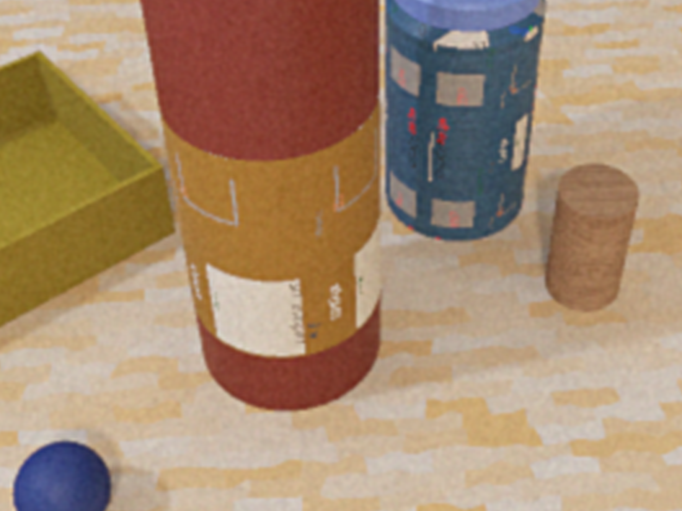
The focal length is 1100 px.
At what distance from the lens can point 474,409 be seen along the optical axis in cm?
51.5

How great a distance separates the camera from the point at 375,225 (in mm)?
471

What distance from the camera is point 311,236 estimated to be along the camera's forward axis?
1.435 feet

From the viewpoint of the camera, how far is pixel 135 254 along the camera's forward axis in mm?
590

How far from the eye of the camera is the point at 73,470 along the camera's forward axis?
45.5 cm

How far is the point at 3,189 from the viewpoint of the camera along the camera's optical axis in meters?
0.624

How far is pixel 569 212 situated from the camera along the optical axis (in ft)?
1.685

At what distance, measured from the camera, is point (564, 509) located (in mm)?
477

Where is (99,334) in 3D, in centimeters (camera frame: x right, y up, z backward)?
(-11.9, -3.9, -55.3)

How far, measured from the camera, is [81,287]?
575 millimetres
